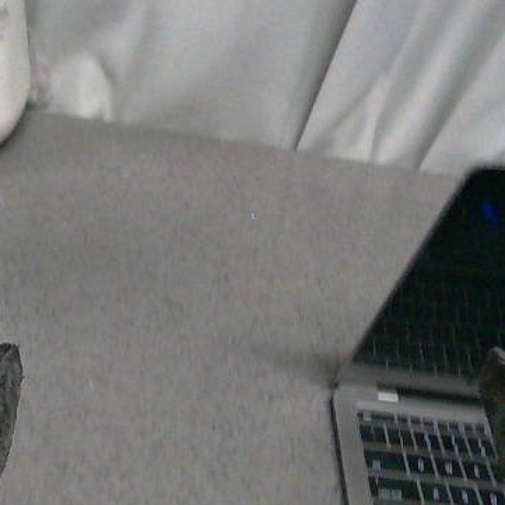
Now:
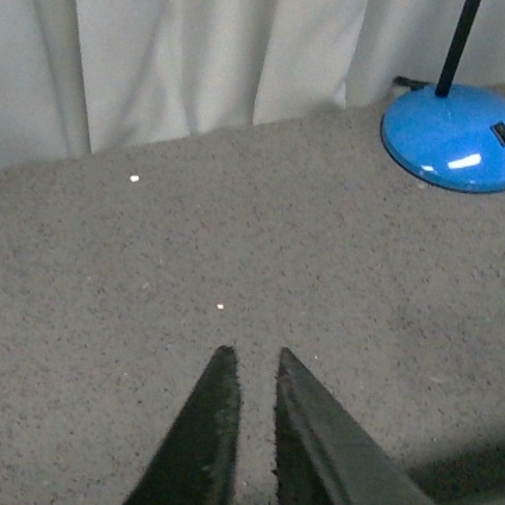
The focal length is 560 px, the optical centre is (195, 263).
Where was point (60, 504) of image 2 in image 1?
[261, 323]
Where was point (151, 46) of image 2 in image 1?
[372, 84]
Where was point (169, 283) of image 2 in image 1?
[348, 236]
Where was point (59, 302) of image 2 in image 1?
[267, 221]
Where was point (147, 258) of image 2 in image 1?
[332, 218]
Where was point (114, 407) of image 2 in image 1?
[302, 287]
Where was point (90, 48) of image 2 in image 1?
[336, 69]
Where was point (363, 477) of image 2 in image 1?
on the gripper
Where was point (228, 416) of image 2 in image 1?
on the gripper
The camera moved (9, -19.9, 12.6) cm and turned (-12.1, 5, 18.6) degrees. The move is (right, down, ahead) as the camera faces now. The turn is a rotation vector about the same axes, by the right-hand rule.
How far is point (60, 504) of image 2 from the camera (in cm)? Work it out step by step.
In image 1: (261, 323)
Lens distortion: small
Without the rotation = (261, 323) rotated by (12.1, -5, -18.6) degrees = (209, 190)
Parallax in y = 190 - 504 = -314 px
Pixels from centre = 190 - 263 = -73 px
Depth = (focal length * move down - pixels from centre * move ahead) / parallax = (560 * (-19.9) - (-73) * 12.6) / (-314) = (-11144 - (-919.8)) / (-314) = -10224.2 / (-314) = 32.6 cm
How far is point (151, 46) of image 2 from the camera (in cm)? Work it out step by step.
In image 1: (372, 84)
Lens distortion: small
Without the rotation = (372, 84) rotated by (12.1, -5, -18.6) degrees = (245, -96)
Parallax in y = -96 - 46 = -142 px
Pixels from centre = -96 - 263 = -359 px
Depth = (focal length * move down - pixels from centre * move ahead) / parallax = (560 * (-19.9) - (-359) * 12.6) / (-142) = (-11144 - (-4523.4)) / (-142) = -6620.6 / (-142) = 46.6 cm
